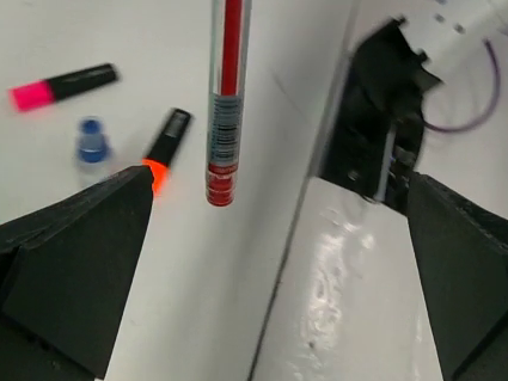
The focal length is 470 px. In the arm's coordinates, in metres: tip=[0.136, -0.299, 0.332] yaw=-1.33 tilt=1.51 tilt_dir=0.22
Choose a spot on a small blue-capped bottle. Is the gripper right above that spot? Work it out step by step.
Small blue-capped bottle: pixel (95, 159)
Going straight down, the gripper lands at: (178, 357)
Gap right in the picture ~ -0.092 m
Gap up in the picture ~ 0.119 m
Picture right, in the arm's axes = (cos(yaw), sin(yaw)) = (cos(-1.33), sin(-1.33)) = (0.238, -0.971)
Picture up, in the arm's axes = (-sin(yaw), cos(yaw)) = (0.971, 0.238)
Move = gap right * picture right + gap up * picture up = -0.092 * (0.238, -0.971) + 0.119 * (0.971, 0.238) = (0.094, 0.118) m
Goal = tip + move = (0.136, -0.299) + (0.094, 0.118) = (0.230, -0.181) m
Length of the move = sqrt(0.094**2 + 0.118**2) = 0.151 m
Lined up (within 0.02 m)? 0.151 >= 0.02, so no
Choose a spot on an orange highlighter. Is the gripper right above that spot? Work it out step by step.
Orange highlighter: pixel (166, 145)
Going straight down, the gripper lands at: (178, 357)
Gap right in the picture ~ -0.042 m
Gap up in the picture ~ 0.193 m
Picture right, in the arm's axes = (cos(yaw), sin(yaw)) = (cos(-1.33), sin(-1.33)) = (0.238, -0.971)
Picture up, in the arm's axes = (-sin(yaw), cos(yaw)) = (0.971, 0.238)
Move = gap right * picture right + gap up * picture up = -0.042 * (0.238, -0.971) + 0.193 * (0.971, 0.238) = (0.177, 0.087) m
Goal = tip + move = (0.136, -0.299) + (0.177, 0.087) = (0.313, -0.212) m
Length of the move = sqrt(0.177**2 + 0.087**2) = 0.197 m
Lined up (within 0.02 m)? 0.197 >= 0.02, so no
